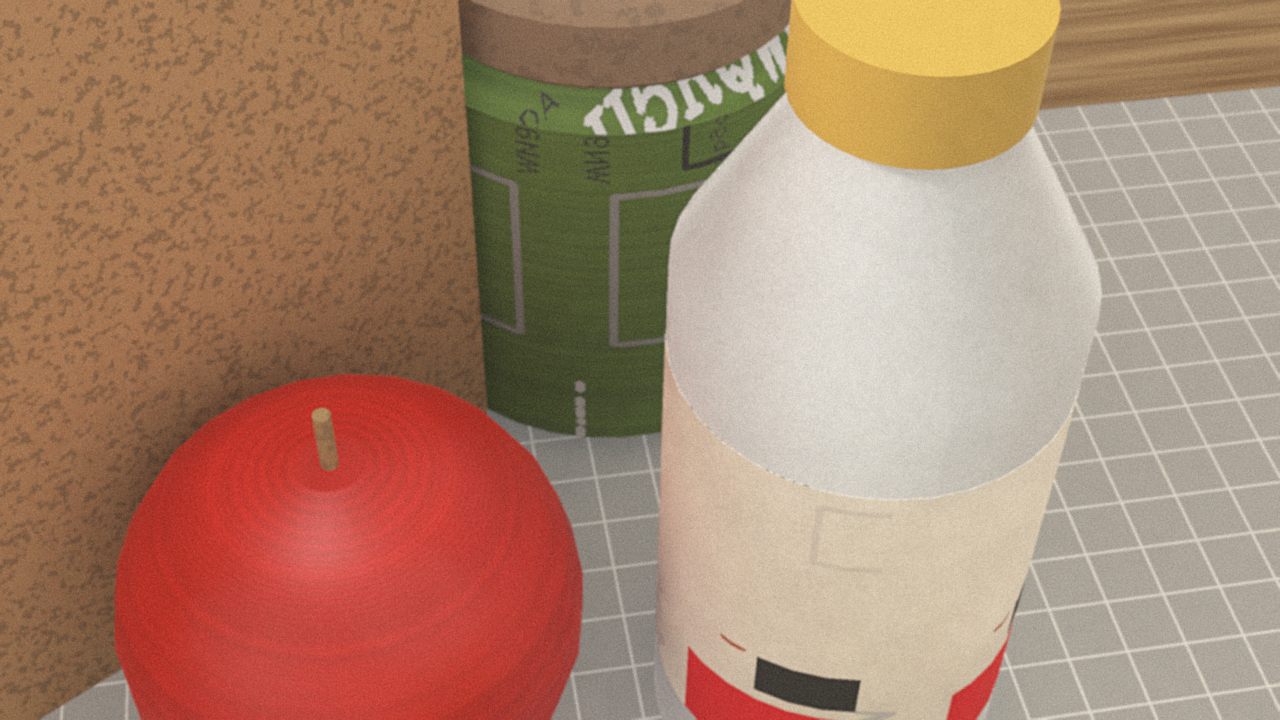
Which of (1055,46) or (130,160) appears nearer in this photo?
(130,160)

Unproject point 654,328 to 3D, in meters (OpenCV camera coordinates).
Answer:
(0.003, -0.005, 0.309)

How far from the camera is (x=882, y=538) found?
0.744 feet

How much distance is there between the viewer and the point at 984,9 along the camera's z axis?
199 mm

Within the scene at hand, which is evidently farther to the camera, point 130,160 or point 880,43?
point 130,160

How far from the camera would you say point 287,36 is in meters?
0.244

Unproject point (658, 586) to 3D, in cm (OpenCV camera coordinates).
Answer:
(0.3, 3.5, 27.7)

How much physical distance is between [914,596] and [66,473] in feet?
0.412

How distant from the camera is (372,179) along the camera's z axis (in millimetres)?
272

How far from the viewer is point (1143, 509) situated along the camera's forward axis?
1.069ft

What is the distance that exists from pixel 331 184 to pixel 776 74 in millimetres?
73

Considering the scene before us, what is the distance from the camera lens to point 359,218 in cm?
27.5

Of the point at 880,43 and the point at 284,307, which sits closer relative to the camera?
the point at 880,43

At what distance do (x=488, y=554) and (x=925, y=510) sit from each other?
0.202 ft

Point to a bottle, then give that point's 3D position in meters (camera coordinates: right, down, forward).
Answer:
(869, 373), at (0.027, 0.002, 0.210)

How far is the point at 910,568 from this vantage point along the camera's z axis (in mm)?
232

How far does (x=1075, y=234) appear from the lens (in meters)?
0.222

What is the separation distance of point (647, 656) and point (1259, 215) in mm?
175
